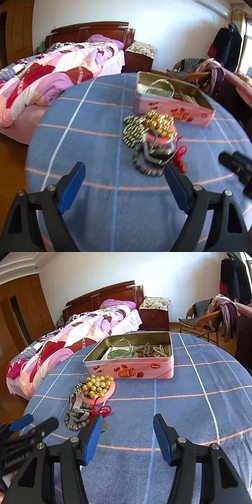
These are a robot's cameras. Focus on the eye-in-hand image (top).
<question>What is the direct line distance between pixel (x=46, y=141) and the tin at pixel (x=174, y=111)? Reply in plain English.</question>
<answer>The distance of pixel (x=46, y=141) from the tin at pixel (x=174, y=111) is about 24.8 centimeters.</answer>
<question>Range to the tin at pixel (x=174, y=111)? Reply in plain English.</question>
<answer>Looking through the camera, the tin at pixel (x=174, y=111) is about 23.5 centimeters away.</answer>
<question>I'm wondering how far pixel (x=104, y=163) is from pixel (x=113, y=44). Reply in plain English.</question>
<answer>Measured point to point, pixel (x=113, y=44) and pixel (x=104, y=163) are 185.1 centimeters apart.</answer>
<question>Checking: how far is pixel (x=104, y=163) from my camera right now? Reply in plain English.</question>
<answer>The camera sees pixel (x=104, y=163) at a depth of 15.3 centimeters.</answer>
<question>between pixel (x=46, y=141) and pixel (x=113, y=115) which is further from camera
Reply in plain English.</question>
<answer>Of pixel (x=46, y=141) and pixel (x=113, y=115), the more remote from the camera is pixel (x=113, y=115).</answer>
